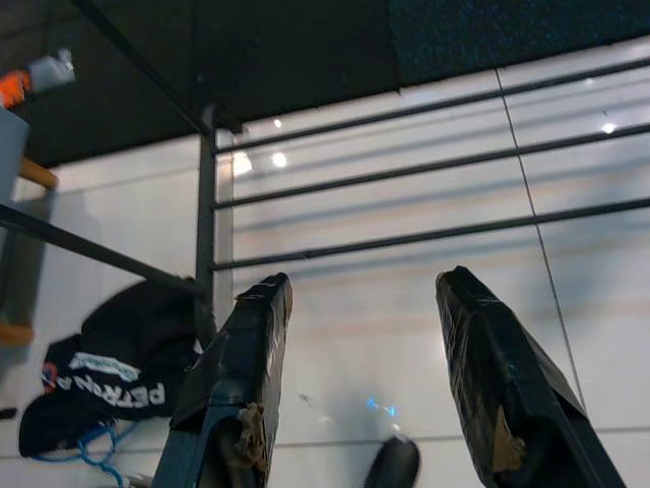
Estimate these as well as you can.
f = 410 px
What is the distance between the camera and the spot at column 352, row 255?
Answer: 68.5 centimeters
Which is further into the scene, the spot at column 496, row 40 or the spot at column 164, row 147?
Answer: the spot at column 164, row 147
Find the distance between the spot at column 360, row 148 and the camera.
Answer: 74.2 centimeters
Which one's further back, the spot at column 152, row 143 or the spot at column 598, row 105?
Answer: the spot at column 152, row 143
